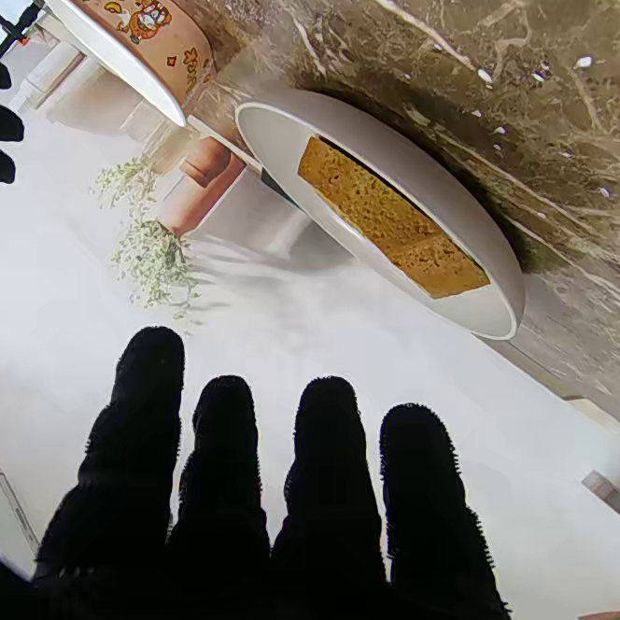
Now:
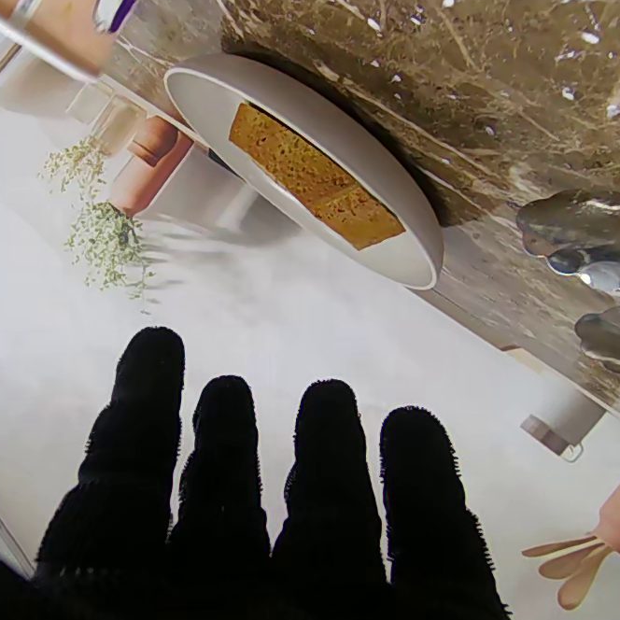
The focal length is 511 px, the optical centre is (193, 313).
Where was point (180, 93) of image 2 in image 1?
[250, 126]
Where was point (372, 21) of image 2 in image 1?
[483, 73]
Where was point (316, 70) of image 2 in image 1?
[403, 113]
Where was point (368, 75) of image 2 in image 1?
[466, 123]
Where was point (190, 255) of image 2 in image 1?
[237, 278]
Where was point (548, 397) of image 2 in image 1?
[614, 453]
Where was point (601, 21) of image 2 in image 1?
out of view
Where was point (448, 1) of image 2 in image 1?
[584, 61]
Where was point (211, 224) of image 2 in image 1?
[260, 248]
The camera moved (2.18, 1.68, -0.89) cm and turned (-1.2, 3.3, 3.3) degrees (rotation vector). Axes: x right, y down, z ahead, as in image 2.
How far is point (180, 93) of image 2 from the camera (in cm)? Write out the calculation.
Match in image 1: (250, 126)
Lens distortion: small
With the camera's turn undone = (250, 126) rotated by (1.2, -3.3, -3.3) degrees = (210, 112)
Shift in x = 210 - 180 = 30 px
Pixels from centre = 210 - 193 = 17 px
Depth = (focal length · move right - pixels from centre · move ahead) / shift = (511 · 2.18 - 17 · (-0.89)) / 30 = (1113.98 - (-15.13)) / 30 = 1129.11 / 30 = 37.6 cm
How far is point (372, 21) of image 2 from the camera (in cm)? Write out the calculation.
Match in image 1: (483, 73)
Lens distortion: small
With the camera's turn undone = (483, 73) rotated by (1.2, -3.3, -3.3) degrees = (434, 52)
Shift in x = 434 - 372 = 62 px
Pixels from centre = 434 - 193 = 241 px
Depth = (focal length · move right - pixels from centre · move ahead) / shift = (511 · 2.18 - 241 · (-0.89)) / 62 = (1113.98 - (-214.49)) / 62 = 1328.47 / 62 = 21.4 cm
